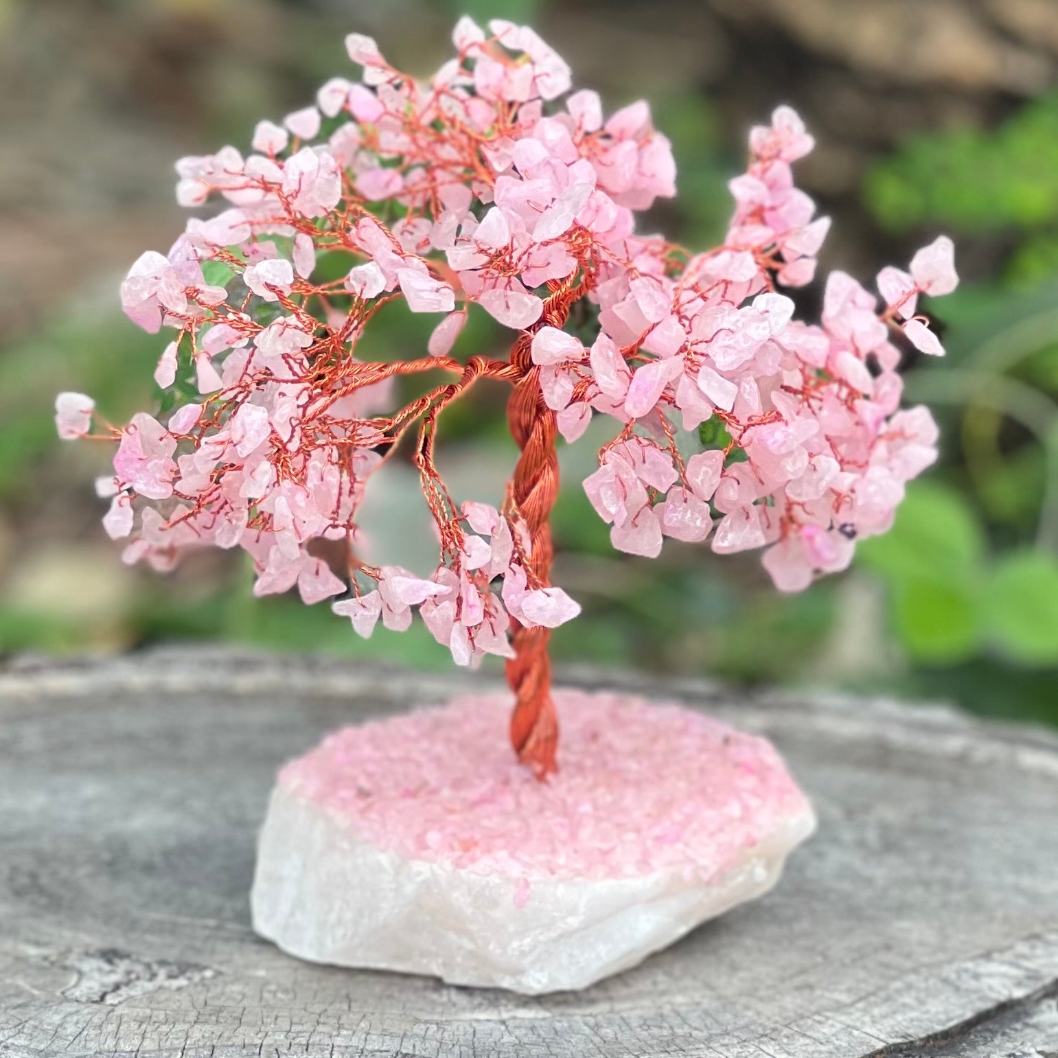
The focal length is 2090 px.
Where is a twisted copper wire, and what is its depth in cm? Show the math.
Location: (541, 555)
Edges: (537, 776), (557, 289)
Size in pixels = √((557 − 537)² + (776 − 289)²) = 487 px
True size ≈ 8.9 cm
Distance from the camera = focal length × true size ÷ size in pixels = 2090 × 8.9 ÷ 487 = 38.2 cm
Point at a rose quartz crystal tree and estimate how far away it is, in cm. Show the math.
Location: (520, 266)
Edges: (64, 399), (940, 348)
Size in pixels = √((940 − 64)² + (399 − 348)²) = 877 px
True size ≈ 14.7 cm
Distance from the camera = focal length × true size ÷ size in pixels = 2090 × 14.7 ÷ 877 = 35.0 cm
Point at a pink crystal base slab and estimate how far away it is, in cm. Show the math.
Location: (518, 842)
Edges: (256, 872), (811, 809)
Size in pixels = √((811 − 256)² + (872 − 809)²) = 559 px
True size ≈ 10.2 cm
Distance from the camera = focal length × true size ÷ size in pixels = 2090 × 10.2 ÷ 559 = 38.1 cm
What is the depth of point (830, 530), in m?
0.377
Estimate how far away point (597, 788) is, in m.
0.397
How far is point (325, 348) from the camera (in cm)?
34.6
